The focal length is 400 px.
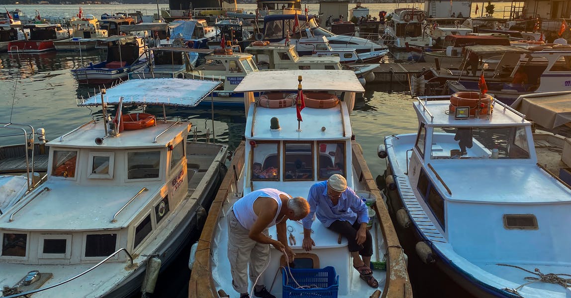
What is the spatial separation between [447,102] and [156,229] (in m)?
6.92

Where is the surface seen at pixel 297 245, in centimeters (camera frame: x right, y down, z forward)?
(16, 126, 524)

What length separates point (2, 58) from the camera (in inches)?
1488

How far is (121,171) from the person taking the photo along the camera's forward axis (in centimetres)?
749

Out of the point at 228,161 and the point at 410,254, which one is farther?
the point at 228,161

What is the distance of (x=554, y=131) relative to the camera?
554 inches

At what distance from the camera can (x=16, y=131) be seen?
1710 cm

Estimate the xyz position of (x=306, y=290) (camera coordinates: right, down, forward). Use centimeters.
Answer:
(24, 163, 460)

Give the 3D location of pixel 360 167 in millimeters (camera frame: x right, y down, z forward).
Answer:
(1598, 396, 8495)

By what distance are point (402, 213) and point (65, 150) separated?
647 centimetres

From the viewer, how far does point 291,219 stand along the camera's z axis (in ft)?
14.6

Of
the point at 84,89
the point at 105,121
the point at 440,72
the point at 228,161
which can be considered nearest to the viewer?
the point at 105,121

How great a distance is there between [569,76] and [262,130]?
46.9 feet

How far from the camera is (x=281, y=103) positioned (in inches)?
316

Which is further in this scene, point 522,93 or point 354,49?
point 354,49

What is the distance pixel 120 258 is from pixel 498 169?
6717 millimetres

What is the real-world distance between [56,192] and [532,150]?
878 cm

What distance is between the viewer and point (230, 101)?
18258mm

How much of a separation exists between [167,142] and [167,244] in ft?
6.25

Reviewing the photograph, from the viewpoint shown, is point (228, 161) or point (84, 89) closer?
point (228, 161)

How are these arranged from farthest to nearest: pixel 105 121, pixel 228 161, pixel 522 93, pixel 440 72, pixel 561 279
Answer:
pixel 440 72
pixel 522 93
pixel 228 161
pixel 105 121
pixel 561 279

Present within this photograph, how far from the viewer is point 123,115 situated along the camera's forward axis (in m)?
8.95

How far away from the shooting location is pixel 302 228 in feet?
18.6
